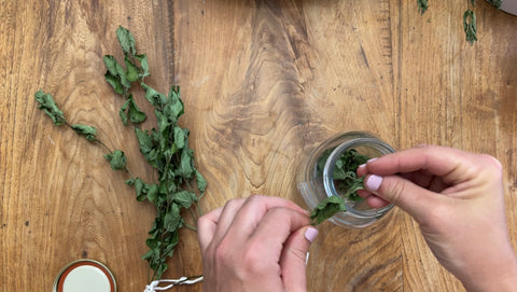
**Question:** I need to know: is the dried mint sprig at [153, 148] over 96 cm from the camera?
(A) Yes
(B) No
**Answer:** B

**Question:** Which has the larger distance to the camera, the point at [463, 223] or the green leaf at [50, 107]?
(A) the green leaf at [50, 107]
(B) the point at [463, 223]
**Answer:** A

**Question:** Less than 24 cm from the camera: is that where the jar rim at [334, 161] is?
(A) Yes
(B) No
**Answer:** B

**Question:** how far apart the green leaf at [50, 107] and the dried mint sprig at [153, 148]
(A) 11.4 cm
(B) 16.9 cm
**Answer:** A

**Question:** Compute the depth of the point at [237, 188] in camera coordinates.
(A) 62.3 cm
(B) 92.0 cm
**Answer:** A

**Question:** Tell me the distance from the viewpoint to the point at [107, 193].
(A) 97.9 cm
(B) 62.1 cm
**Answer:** B

